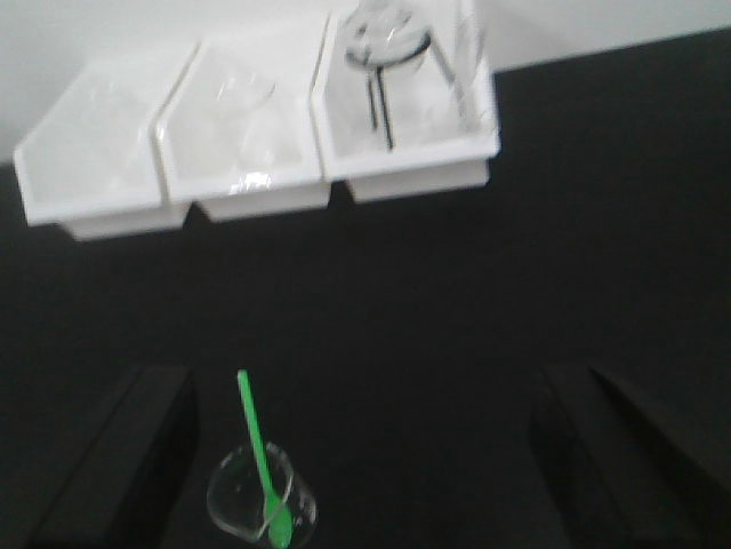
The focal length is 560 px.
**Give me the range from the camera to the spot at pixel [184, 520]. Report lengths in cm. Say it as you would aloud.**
thirty-eight centimetres

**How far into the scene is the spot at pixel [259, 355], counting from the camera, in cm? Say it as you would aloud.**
forty-six centimetres

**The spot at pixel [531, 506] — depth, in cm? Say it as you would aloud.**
thirty-three centimetres

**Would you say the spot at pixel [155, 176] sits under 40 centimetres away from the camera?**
no

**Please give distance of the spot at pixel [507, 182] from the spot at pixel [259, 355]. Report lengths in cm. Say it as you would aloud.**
twenty-eight centimetres

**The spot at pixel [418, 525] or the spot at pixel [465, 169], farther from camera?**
the spot at pixel [465, 169]

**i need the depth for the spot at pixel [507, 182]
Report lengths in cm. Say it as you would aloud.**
fifty-three centimetres

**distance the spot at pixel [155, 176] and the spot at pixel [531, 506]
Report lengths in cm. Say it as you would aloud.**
forty-three centimetres

